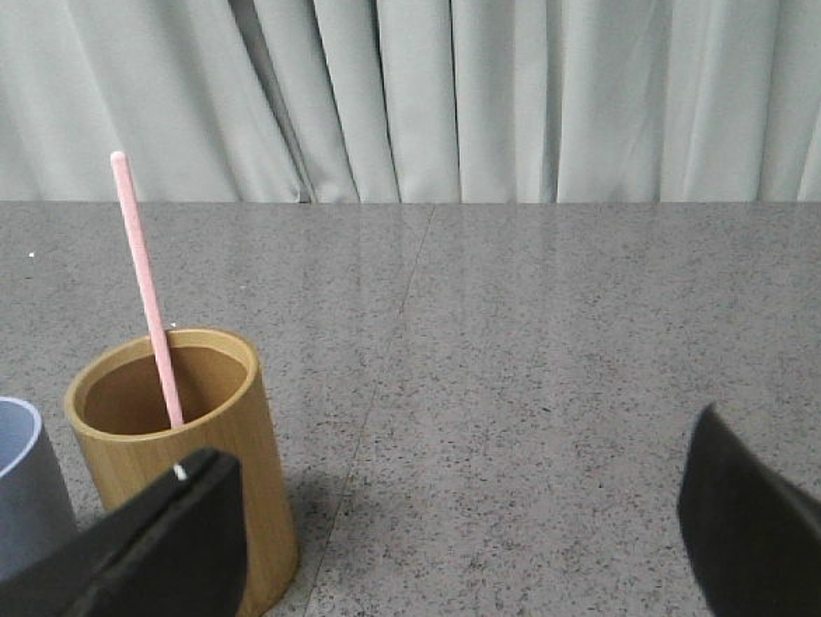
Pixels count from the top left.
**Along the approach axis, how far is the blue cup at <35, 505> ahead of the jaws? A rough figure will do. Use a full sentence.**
Depth-wise, along the approach, the blue cup at <35, 505> lies in front of the fingers by 17 cm.

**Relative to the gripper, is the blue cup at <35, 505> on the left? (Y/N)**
Y.

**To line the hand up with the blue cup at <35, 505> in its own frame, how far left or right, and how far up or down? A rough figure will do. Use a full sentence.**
In the gripper's own frame, pointing the fingers straight at the blue cup at <35, 505> calls for a shift of 19 cm left and 13 cm down.

